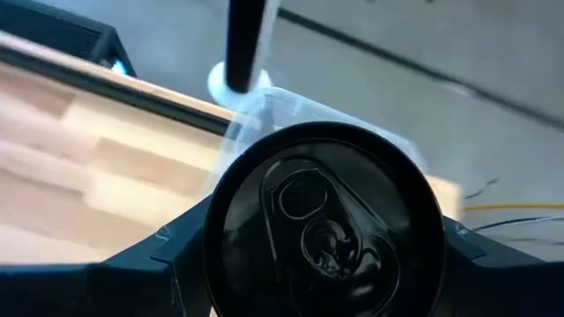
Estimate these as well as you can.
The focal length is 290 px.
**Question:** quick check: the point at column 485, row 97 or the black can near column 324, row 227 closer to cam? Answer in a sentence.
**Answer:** Comparing the point at column 485, row 97 with the black can near column 324, row 227, the nearer to the camera is the black can near column 324, row 227.

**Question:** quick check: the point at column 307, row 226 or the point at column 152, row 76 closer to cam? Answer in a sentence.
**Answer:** Comparing the point at column 307, row 226 with the point at column 152, row 76, the nearer to the camera is the point at column 307, row 226.

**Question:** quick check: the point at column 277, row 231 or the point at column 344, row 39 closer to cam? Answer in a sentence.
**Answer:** Comparing the point at column 277, row 231 with the point at column 344, row 39, the nearer to the camera is the point at column 277, row 231.

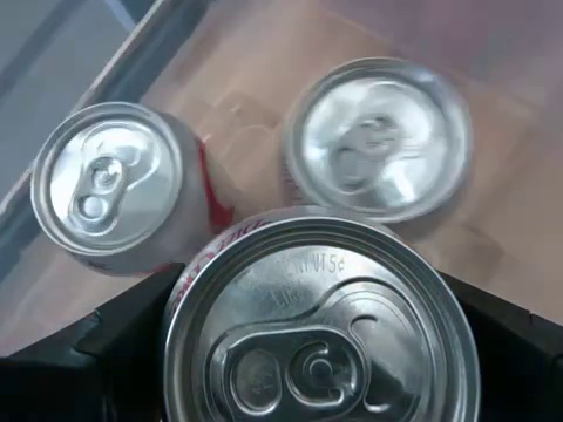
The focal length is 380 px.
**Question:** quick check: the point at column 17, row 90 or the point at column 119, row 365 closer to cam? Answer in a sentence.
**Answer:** Comparing the point at column 17, row 90 with the point at column 119, row 365, the nearer to the camera is the point at column 119, row 365.

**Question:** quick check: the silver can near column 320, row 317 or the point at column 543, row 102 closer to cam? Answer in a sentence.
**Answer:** Comparing the silver can near column 320, row 317 with the point at column 543, row 102, the nearer to the camera is the silver can near column 320, row 317.

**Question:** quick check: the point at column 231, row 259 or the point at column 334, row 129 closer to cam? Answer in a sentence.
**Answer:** Comparing the point at column 231, row 259 with the point at column 334, row 129, the nearer to the camera is the point at column 231, row 259.

